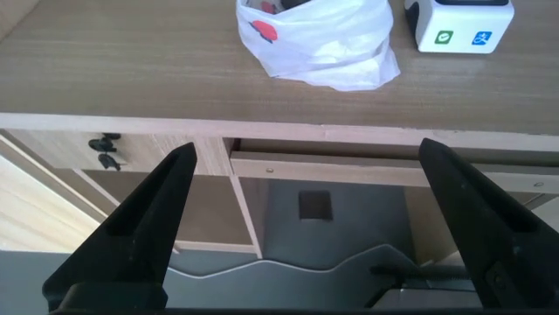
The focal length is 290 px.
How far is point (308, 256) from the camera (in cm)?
81.7
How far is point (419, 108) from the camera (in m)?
0.292
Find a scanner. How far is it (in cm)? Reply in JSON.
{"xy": [458, 26], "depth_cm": 30.8}
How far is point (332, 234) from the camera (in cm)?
84.8
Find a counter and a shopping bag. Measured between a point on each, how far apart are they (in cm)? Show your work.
Counter: pixel (131, 70), depth ≈ 33.1 cm
Shopping bag: pixel (323, 44), depth ≈ 25.0 cm
Gap across the image ≈ 20.9 cm
Depth gap = 33.1 − 25.0 = 8.1 cm
Distance = √(gap across the image² + depth gap²) = √(20.9² + 8.1²) = 22.4 cm
